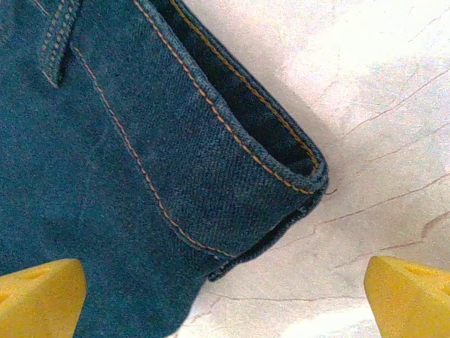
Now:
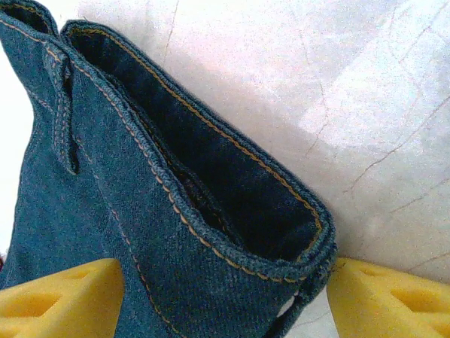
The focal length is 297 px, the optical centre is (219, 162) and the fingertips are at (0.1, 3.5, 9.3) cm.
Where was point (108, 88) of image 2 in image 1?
out of view
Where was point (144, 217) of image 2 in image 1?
[170, 128]
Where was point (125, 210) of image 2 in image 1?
[141, 122]
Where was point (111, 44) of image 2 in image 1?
out of view
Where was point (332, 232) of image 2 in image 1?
[327, 166]
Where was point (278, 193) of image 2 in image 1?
[279, 133]
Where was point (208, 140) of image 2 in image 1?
[221, 77]
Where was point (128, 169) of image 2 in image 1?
[155, 82]
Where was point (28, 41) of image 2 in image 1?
out of view
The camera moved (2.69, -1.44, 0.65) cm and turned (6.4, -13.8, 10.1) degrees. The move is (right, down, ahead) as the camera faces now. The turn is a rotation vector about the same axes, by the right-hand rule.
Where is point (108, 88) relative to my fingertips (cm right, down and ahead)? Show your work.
Match in image 1: out of view, so can't triangulate
Depth by eye ≈ 9.5 cm
Right of the camera = (x − centre x) × depth ÷ focal length = (108 − 219) × 9.5 ÷ 297 = -3.6 cm
Down from the camera = (y − centre y) × depth ÷ focal length = (88 − 162) × 9.5 ÷ 297 = -2.4 cm
From the fingertips = (right, down, depth) − fingertips = (-3.6, -2.4, 9.5) − (0.1, 3.5, 9.3) = (-3.7, -5.9, 0.2) cm
Is that point where the fingertips would close? no
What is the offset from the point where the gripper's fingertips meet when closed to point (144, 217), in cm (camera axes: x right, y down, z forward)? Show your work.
Match in image 1: (170, 128)
Lens distortion: small
With the camera's turn undone = (170, 128) rotated by (-6.4, 13.8, -10.1) degrees = (240, 164)
Disparity in x = 240 − 144 = 96 px
Pixels from centre = 240 − 219 = 21 px
Depth = (focal length × move right − pixels from centre × move ahead) ÷ disparity = (297 × 2.69 − 21 × 0.65) ÷ 96 = (798.93 − 13.65) ÷ 96 = 785.28 ÷ 96 = 8.2 cm
Right of the camera = (x − centre x) × depth ÷ focal length = (144 − 219) × 8.2 ÷ 297 = -2.1 cm
Down from the camera = (y − centre y) × depth ÷ focal length = (217 − 162) × 8.2 ÷ 297 = 1.5 cm
From the fingertips = (right, down, depth) − fingertips = (-2.1, 1.5, 8.2) − (0.1, 3.5, 9.3) = (-2.2, -2.0, -1.1) cm
Is that point where the fingertips would close? no
